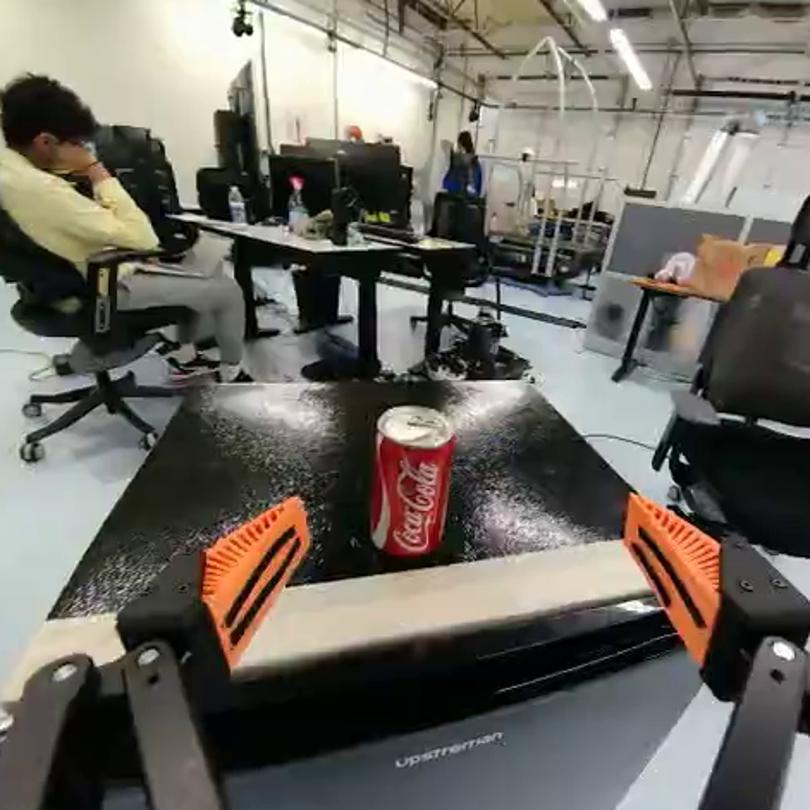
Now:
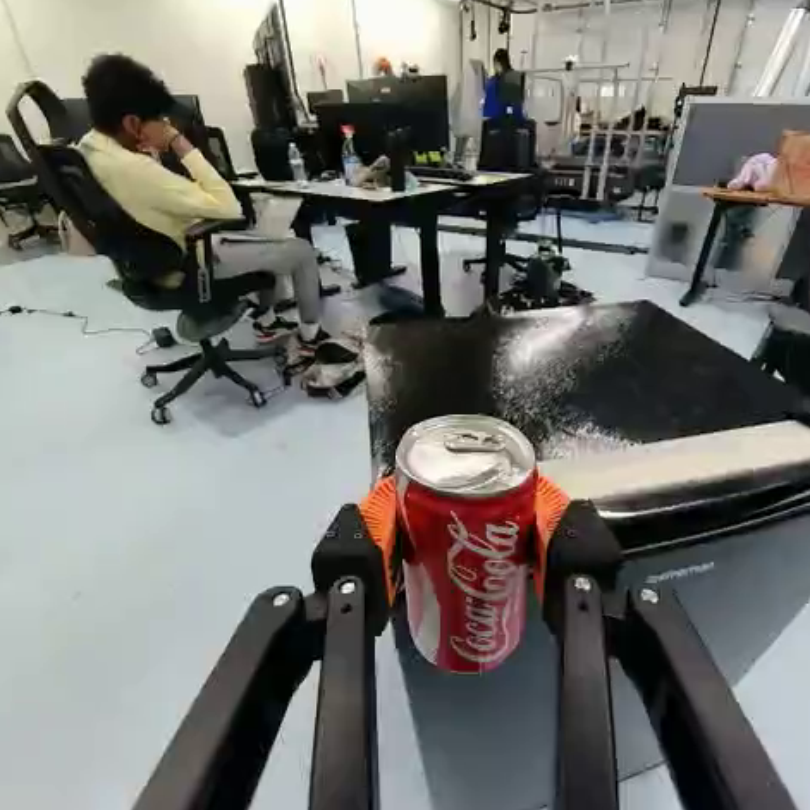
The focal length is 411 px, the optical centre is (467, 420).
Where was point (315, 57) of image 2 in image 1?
[292, 113]
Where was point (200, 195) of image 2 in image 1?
[113, 223]
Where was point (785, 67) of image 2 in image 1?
[709, 180]
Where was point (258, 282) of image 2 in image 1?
[179, 317]
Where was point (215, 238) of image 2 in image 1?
[127, 267]
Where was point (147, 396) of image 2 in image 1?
[23, 427]
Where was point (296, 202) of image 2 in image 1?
[227, 242]
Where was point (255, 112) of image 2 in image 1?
[220, 153]
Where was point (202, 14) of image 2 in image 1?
[181, 57]
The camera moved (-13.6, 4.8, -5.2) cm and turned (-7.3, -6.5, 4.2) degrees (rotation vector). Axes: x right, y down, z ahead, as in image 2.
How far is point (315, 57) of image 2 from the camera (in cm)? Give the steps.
In image 1: (292, 113)
Lens distortion: too large to triangulate
Depth ≈ 603.9 cm
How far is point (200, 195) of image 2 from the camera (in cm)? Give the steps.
In image 1: (113, 223)
Lens distortion: too large to triangulate
Depth ≈ 132.8 cm
